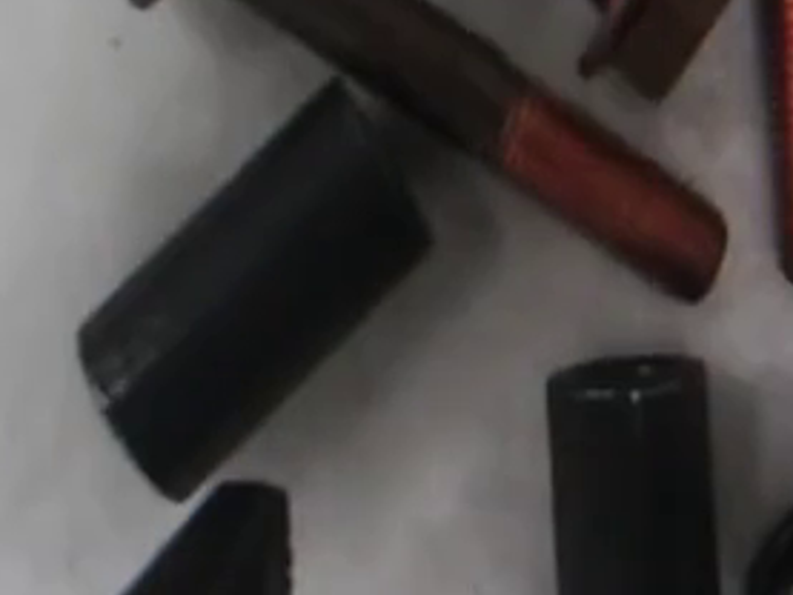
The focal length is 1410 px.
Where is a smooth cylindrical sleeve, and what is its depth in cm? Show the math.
Location: (642, 584)
Endpoints: (556, 591), (719, 582)
Apparent span = sqrt((719 - 556)^2 + (591 - 582)^2) = 163 px
Actual span ≈ 1.6 cm
Distance from the camera = focal length * actual span / apparent span = 1410 * 1.6 / 163 = 13.8 cm
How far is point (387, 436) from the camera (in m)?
0.146
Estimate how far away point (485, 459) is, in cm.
14.7
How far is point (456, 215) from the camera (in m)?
0.146
